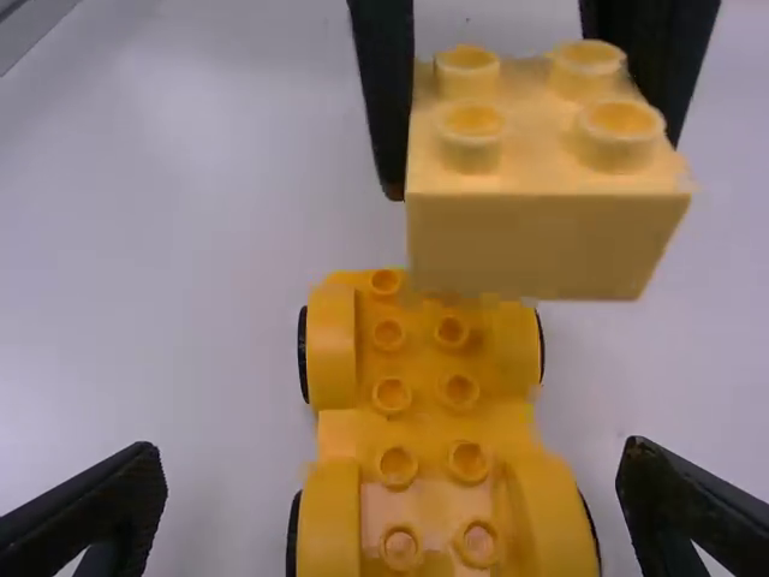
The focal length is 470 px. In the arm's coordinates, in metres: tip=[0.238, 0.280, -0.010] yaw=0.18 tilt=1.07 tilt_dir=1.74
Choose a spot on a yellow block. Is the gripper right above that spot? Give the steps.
Yellow block: pixel (548, 185)
Spot straight below the gripper: (388, 474)
Offset right in the image ≈ 0.017 m
Offset up in the image ≈ 0.013 m
Image right, in the arm's axes = (cos(yaw), sin(yaw)) = (cos(0.18), sin(0.18)) = (0.984, 0.179)
Image up, in the arm's axes = (-sin(yaw), cos(yaw)) = (-0.179, 0.984)
Move = offset right × image right + offset up × image up = 0.017 × (0.984, 0.179) + 0.013 × (-0.179, 0.984) = (0.014, 0.016) m
New position = tip + move = (0.238, 0.280) + (0.014, 0.016) = (0.252, 0.296) m
Distance to move = √(0.014² + 0.016²) = 0.021 m
Lined up (within 0.02 m)? 0.021 ≥ 0.02, so no
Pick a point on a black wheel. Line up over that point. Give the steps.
Black wheel: pixel (303, 313)
Spot straight below the gripper: (388, 474)
Offset right in the image ≈ -0.021 m
Offset up in the image ≈ 0.038 m
Image right, in the arm's axes = (cos(yaw), sin(yaw)) = (cos(0.18), sin(0.18)) = (0.984, 0.179)
Image up, in the arm's axes = (-sin(yaw), cos(yaw)) = (-0.179, 0.984)
Move = offset right × image right + offset up × image up = -0.021 × (0.984, 0.179) + 0.038 × (-0.179, 0.984) = (-0.027, 0.034) m
New position = tip + move = (0.238, 0.280) + (-0.027, 0.034) = (0.211, 0.314) m
Distance to move = √((-0.027)² + 0.034²) = 0.043 m
Already lined up (within 0.02 m)? 0.043 ≥ 0.02, so no
